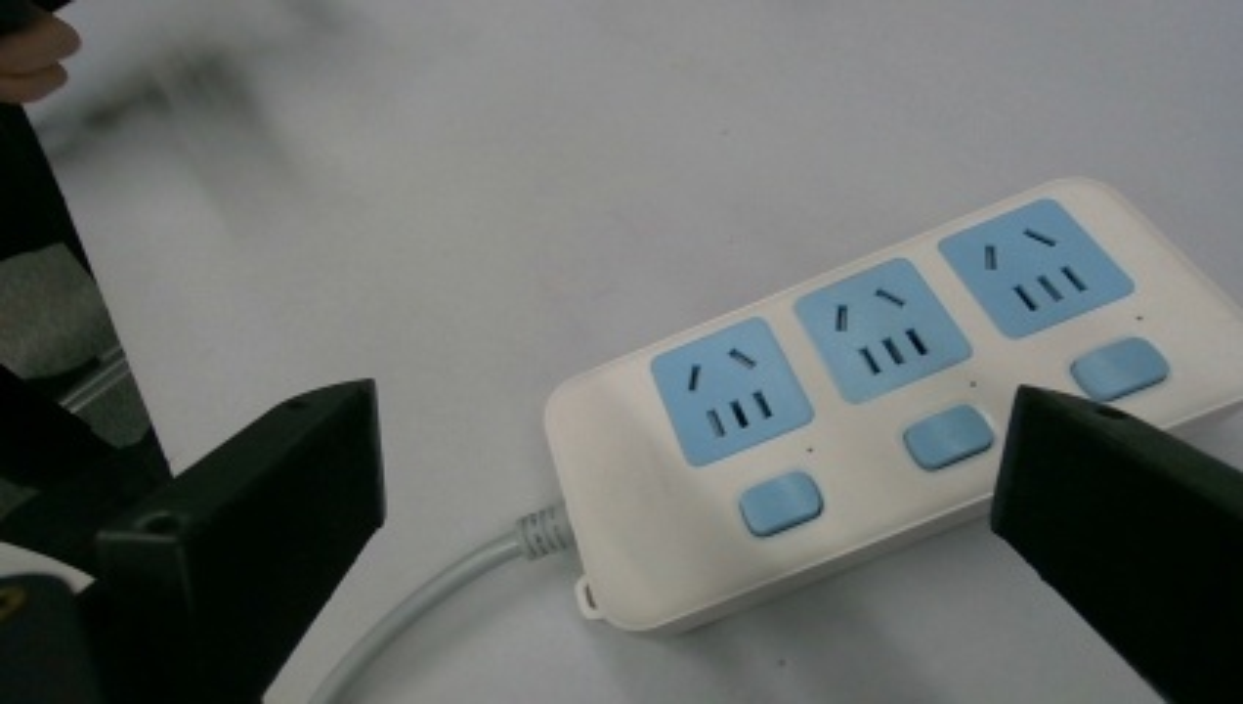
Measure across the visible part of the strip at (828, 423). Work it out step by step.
Actual size: about 21.6 cm
Endpoints: (411, 594), (1198, 273)
Apparent size = sqrt((1198 - 411)^2 + (594 - 273)^2) = 850 px
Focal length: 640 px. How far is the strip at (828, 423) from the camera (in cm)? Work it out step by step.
Depth = focal length * actual size / apparent size = 640 * 21.6 / 850 = 16.3 cm
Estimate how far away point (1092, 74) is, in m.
0.217
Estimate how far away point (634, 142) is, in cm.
25.7
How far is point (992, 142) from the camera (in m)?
0.215
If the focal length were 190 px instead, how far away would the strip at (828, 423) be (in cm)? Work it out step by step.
Depth = focal length * actual size / apparent size = 190 * 21.6 / 850 = 4.8 cm
